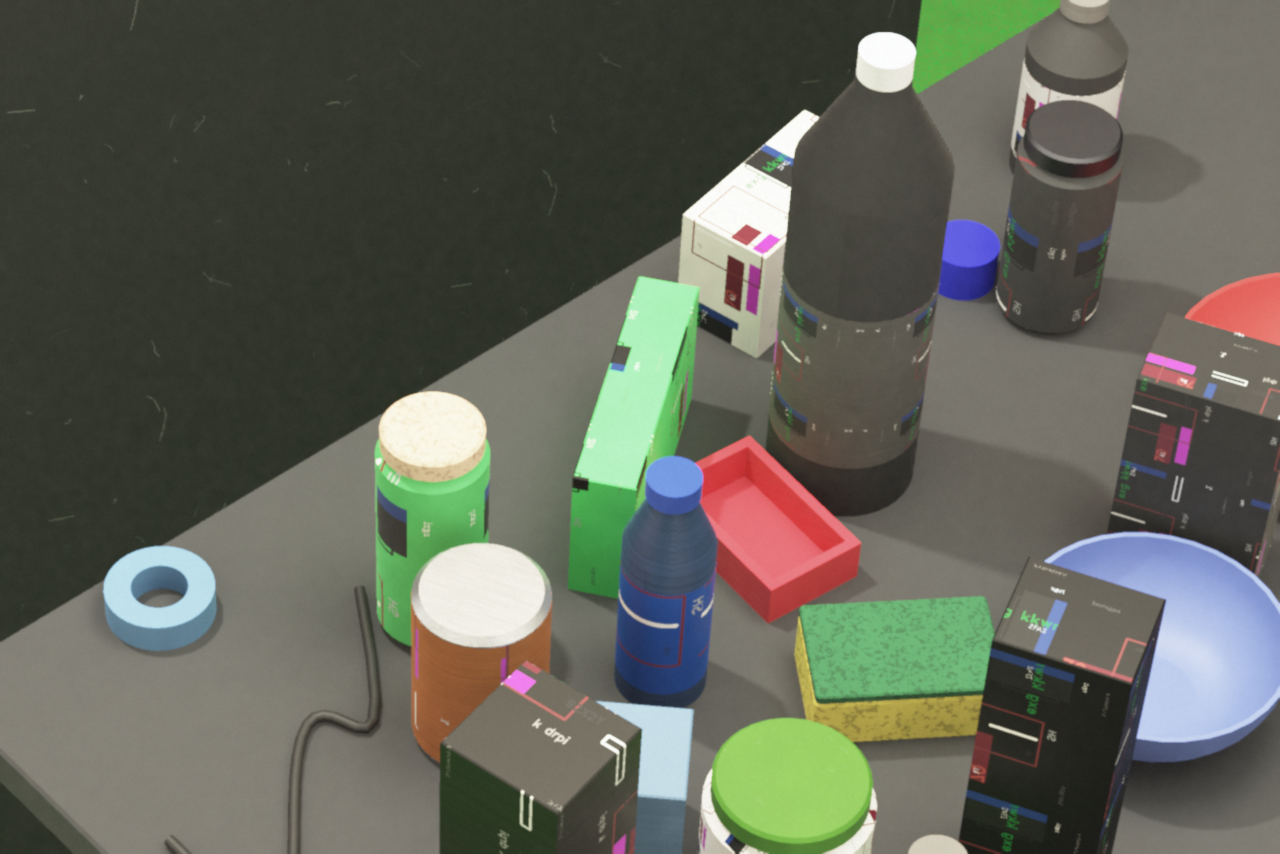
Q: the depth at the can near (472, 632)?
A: 1.89 m
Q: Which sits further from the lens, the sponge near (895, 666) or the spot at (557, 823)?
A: the sponge near (895, 666)
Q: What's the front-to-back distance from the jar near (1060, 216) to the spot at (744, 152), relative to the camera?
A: 0.72 m
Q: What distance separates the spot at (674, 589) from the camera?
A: 1.93 m
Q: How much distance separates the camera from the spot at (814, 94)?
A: 2.90 m
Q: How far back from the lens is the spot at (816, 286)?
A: 2.00 m
